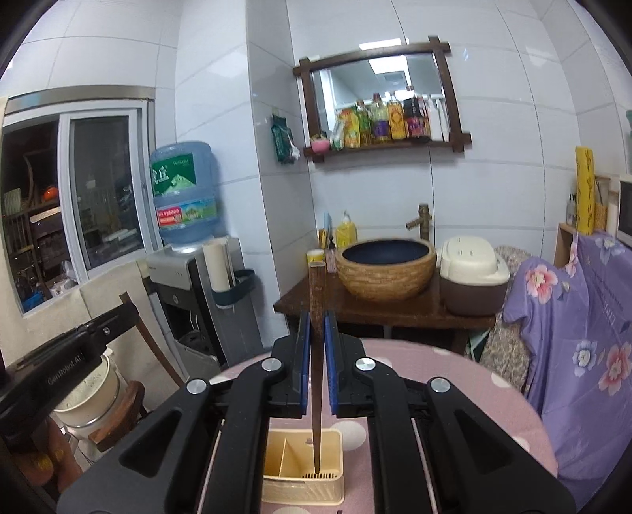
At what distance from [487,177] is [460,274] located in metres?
0.60

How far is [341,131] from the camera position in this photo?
0.97 metres

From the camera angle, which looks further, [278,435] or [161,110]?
[161,110]

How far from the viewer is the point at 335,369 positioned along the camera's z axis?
0.08 meters

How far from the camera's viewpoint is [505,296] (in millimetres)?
595

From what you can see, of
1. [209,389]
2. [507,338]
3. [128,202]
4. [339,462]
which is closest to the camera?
[209,389]

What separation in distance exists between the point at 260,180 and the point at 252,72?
1.509ft

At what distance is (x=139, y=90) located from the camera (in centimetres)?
70.5

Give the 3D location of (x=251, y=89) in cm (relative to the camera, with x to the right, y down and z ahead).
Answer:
(-24.7, -63.3, 74.2)

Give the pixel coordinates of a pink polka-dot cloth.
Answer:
[474,395]

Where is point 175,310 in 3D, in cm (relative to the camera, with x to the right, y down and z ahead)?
(-61.3, 23.7, 90.9)

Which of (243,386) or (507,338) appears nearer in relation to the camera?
(243,386)

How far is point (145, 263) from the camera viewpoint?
0.88 metres

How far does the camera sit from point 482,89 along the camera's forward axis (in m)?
0.70

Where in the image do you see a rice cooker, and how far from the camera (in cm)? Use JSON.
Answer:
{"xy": [472, 277], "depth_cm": 56.4}

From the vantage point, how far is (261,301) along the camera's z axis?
1.03 meters

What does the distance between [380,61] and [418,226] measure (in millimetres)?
826

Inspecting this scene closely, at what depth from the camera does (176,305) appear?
85.2cm

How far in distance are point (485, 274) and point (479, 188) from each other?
54.9 cm

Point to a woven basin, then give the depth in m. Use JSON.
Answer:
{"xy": [387, 269], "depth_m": 0.730}
